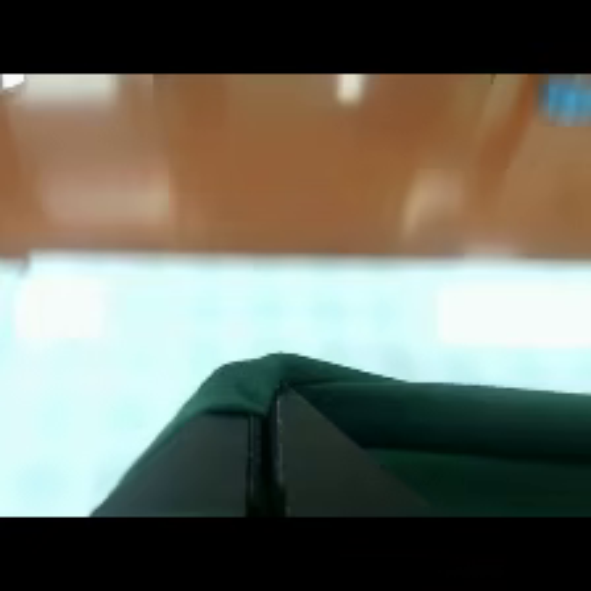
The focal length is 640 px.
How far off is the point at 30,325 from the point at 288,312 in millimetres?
320

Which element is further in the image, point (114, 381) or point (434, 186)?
point (434, 186)

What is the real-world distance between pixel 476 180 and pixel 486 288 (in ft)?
0.722

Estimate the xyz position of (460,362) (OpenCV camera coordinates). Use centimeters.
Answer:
(22.4, 6.9, 76.5)

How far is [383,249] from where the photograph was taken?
878mm

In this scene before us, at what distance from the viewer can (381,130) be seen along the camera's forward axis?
1.040m

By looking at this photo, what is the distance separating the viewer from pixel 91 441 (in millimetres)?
688

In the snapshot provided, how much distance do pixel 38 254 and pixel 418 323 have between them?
509 mm

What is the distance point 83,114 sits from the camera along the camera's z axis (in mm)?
1045

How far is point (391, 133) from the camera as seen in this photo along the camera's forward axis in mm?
1040

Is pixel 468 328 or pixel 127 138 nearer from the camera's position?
pixel 468 328

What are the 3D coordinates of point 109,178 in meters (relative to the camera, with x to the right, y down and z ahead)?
(-0.250, -0.193, 0.957)

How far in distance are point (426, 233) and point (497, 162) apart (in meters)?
0.211

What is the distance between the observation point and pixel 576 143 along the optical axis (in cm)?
103.9

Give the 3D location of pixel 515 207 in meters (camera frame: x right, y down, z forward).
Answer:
(0.358, -0.147, 0.943)

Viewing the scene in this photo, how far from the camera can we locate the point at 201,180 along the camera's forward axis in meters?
0.956

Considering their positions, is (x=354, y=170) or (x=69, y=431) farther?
(x=354, y=170)

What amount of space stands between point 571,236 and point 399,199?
0.815 feet

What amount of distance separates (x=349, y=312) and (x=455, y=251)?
0.627ft

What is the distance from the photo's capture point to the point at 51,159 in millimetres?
978

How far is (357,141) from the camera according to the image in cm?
102.5
